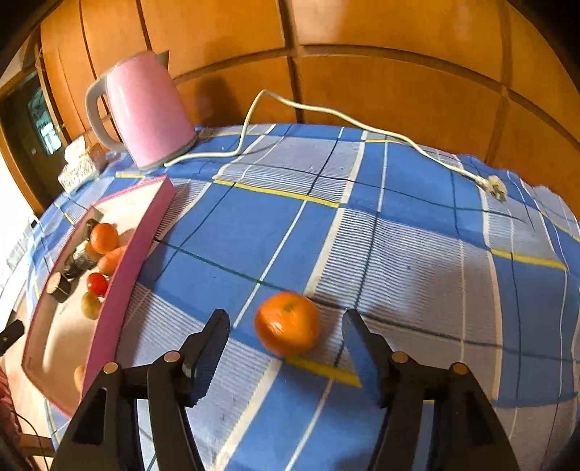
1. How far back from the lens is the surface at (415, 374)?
~0.062 m.
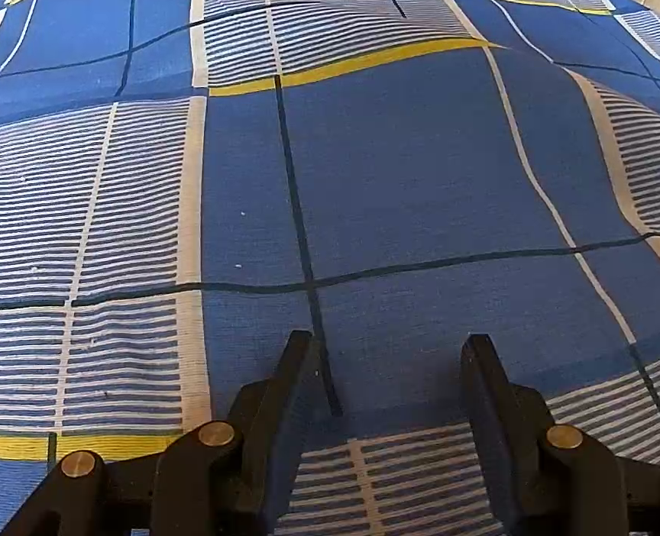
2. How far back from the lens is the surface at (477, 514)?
~0.096 m.
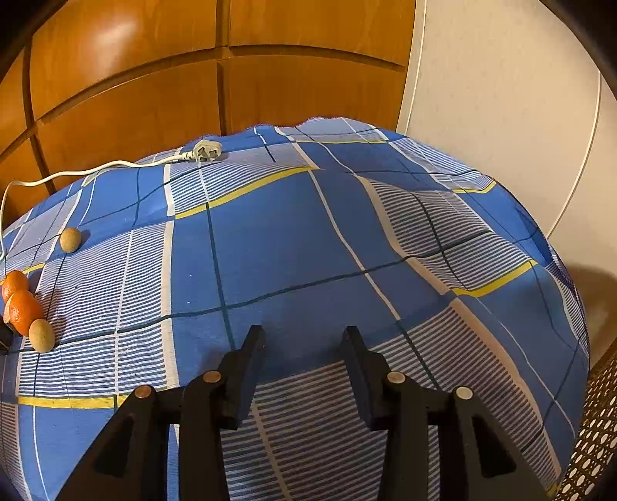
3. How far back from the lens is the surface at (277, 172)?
~0.191 m.
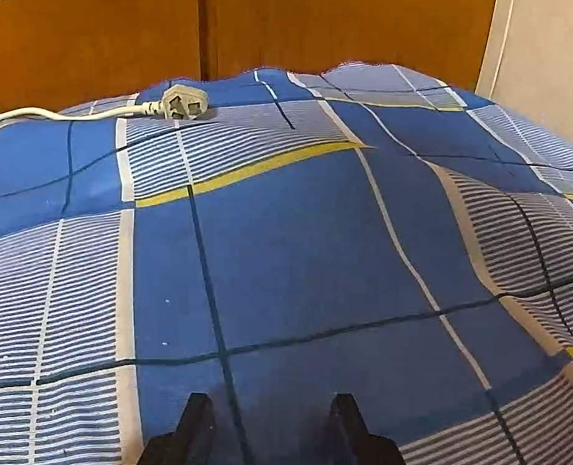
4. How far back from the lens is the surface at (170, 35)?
~0.351 m.
